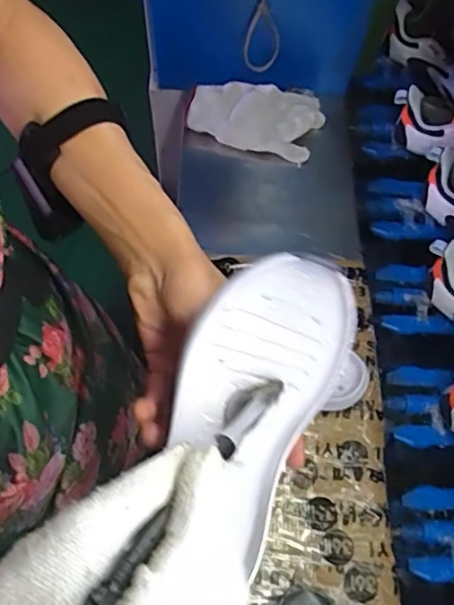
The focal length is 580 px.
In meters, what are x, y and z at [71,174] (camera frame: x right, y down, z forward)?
(-0.108, -0.089, 0.404)

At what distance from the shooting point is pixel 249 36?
0.759 m

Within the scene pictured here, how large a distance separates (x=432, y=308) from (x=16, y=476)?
1.804 feet

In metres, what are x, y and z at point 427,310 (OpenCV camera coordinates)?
(0.256, 0.009, 0.743)

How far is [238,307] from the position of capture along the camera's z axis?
1.119 ft

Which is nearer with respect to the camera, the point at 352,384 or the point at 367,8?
the point at 352,384

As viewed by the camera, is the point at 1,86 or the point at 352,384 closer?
the point at 1,86

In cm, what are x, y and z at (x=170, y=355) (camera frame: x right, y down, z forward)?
(-3.7, 3.4, 38.5)

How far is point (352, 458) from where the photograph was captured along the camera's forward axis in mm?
633

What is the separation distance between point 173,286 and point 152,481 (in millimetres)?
134

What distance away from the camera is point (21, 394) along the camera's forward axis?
39.1 cm

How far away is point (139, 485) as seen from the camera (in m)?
0.265

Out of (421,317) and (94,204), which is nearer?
(94,204)

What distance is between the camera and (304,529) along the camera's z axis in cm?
60.2

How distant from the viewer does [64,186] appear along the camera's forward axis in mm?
411

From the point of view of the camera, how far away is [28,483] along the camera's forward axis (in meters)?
0.382

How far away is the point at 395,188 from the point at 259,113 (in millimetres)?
216

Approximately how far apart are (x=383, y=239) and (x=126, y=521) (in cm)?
61.3

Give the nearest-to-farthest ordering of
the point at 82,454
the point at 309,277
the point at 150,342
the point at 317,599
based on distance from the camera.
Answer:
the point at 309,277 < the point at 150,342 < the point at 82,454 < the point at 317,599

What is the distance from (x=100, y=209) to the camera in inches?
15.61

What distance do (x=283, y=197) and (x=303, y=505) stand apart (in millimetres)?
403

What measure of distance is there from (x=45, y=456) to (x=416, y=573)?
16.99 inches

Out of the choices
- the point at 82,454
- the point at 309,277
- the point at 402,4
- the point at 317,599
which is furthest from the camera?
the point at 402,4
